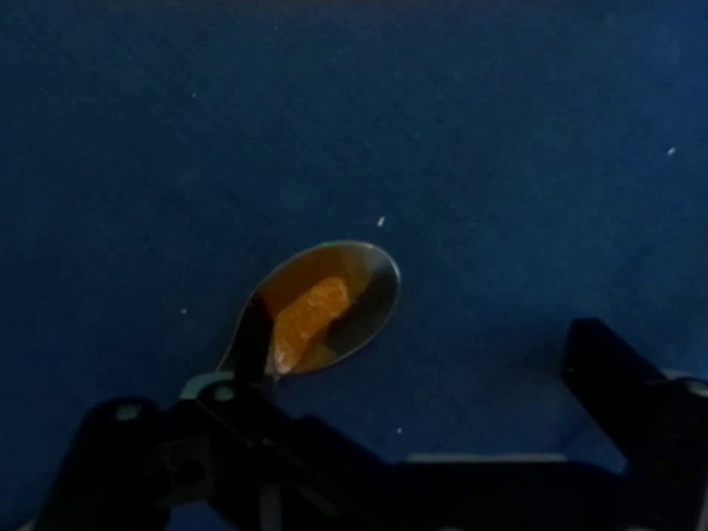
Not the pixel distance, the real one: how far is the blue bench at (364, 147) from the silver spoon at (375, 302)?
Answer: Roughly 4.7 centimeters.
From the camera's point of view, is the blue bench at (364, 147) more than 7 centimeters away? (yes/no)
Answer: Yes.
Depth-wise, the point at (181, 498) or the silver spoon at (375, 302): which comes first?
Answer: The point at (181, 498).
